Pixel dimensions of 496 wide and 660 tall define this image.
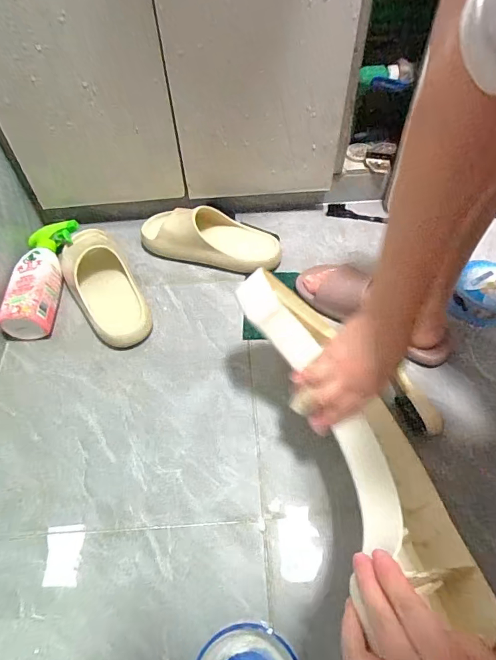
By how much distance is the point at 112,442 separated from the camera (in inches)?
22.45

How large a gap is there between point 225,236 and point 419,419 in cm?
45.4

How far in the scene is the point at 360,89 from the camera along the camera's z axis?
72.2 centimetres

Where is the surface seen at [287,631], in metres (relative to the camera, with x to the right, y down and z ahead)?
(0.044, 0.338, 0.454)

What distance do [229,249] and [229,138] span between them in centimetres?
19.3

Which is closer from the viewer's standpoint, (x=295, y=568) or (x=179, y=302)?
(x=295, y=568)

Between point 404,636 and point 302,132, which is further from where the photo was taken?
point 302,132

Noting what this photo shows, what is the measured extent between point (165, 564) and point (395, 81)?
0.809 m

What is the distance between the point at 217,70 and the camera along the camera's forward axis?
2.028 ft

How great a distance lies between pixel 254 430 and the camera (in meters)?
0.585

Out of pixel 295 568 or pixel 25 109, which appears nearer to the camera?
pixel 295 568

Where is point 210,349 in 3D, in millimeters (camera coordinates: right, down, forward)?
(-61, 32, 660)

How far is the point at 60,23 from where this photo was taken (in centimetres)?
54.4

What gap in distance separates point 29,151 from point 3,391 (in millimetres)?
394

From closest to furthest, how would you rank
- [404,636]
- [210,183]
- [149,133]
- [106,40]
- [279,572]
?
[404,636] < [279,572] < [106,40] < [149,133] < [210,183]

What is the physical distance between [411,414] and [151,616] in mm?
411

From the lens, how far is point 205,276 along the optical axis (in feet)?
2.465

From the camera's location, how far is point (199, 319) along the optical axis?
0.694 m

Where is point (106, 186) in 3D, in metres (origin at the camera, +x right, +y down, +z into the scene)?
(-0.262, -0.266, 0.752)

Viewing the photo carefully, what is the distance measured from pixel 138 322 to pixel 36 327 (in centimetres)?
15.6

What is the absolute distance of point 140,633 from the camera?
17.98 inches

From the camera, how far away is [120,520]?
1.691 feet

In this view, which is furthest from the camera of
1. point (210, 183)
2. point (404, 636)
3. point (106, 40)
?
point (210, 183)
